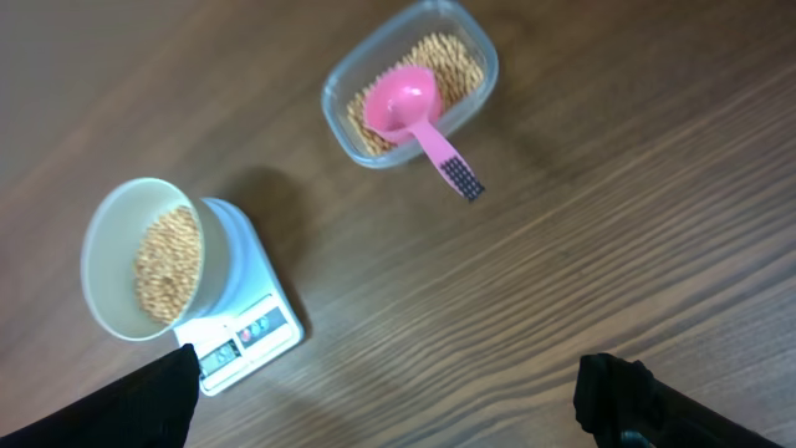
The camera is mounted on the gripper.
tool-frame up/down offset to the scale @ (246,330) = 22.9 cm down.
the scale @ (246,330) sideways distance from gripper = 16.9 cm left.
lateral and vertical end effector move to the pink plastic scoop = 0.6 cm right; 1.6 cm up.
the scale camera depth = 45.7 cm.
